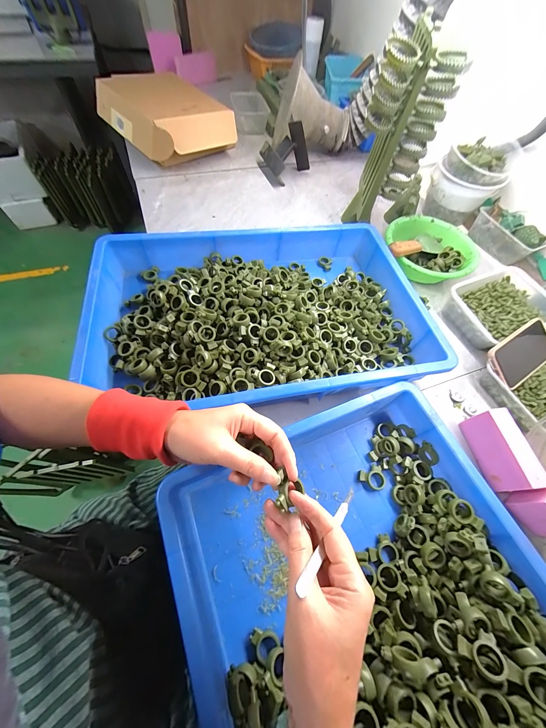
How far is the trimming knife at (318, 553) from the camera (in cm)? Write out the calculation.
Opposite edges: (353, 491), (297, 596)
Real size across the line of sight ≈ 11.0 cm
Size in pixels = sqrt((353 - 297)^2 + (596 - 491)^2) = 119 px
Focal length ≈ 260 px
Depth = focal length * real size / size in pixels = 260 * 11.0 / 119 = 24.0 cm
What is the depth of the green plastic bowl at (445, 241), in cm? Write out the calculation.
Opposite edges: (387, 244), (475, 244)
Real size across the line of sight ≈ 20.7 cm
Size in pixels = 475 - 387 = 88 px
Depth = focal length * real size / size in pixels = 260 * 20.7 / 88 = 61.2 cm
